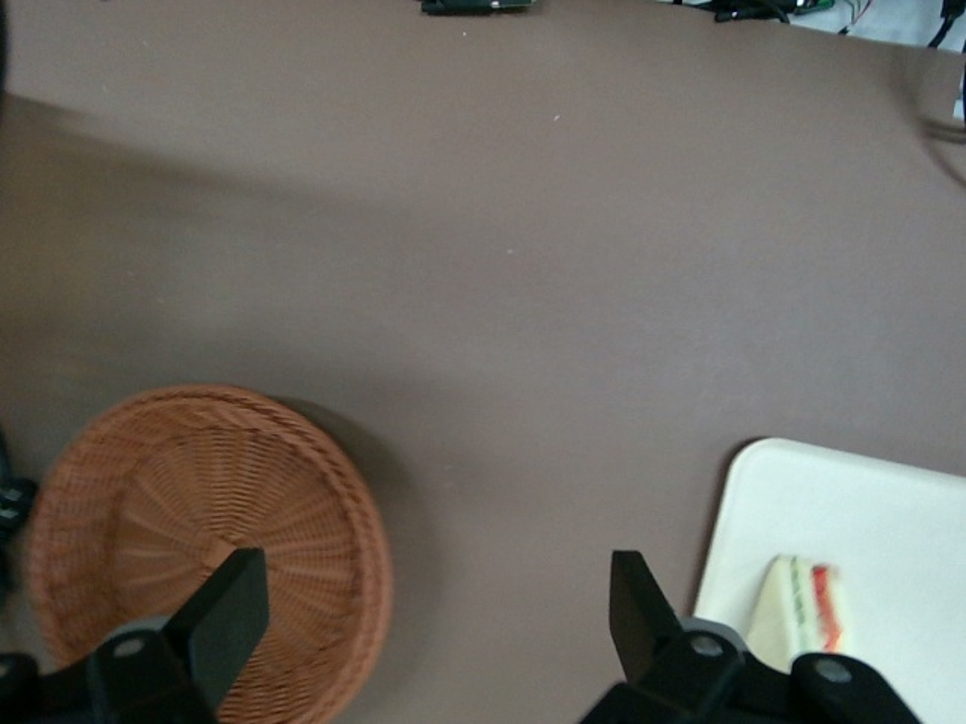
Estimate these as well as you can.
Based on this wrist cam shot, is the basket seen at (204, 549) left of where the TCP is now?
yes

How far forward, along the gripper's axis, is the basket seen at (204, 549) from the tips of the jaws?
30.3 cm more.

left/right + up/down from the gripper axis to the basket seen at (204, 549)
It's 22.2 cm to the left and 15.0 cm down in the gripper's frame.

